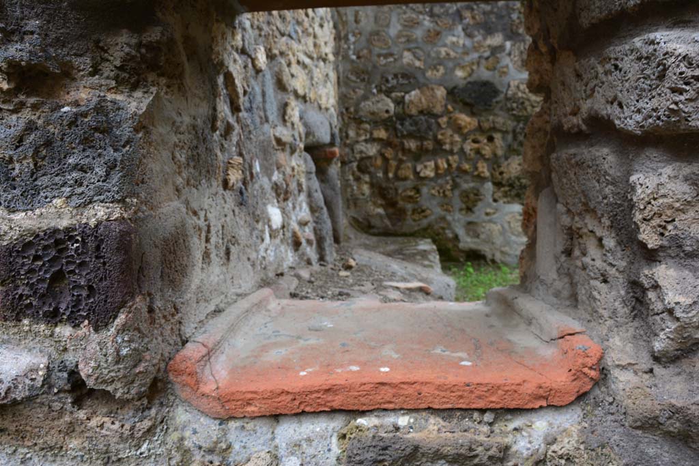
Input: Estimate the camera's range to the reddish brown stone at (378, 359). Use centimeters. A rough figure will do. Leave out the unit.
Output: 83
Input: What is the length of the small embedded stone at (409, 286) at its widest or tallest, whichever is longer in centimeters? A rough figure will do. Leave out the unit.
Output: 9
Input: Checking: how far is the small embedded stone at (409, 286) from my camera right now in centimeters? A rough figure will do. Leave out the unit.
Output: 133
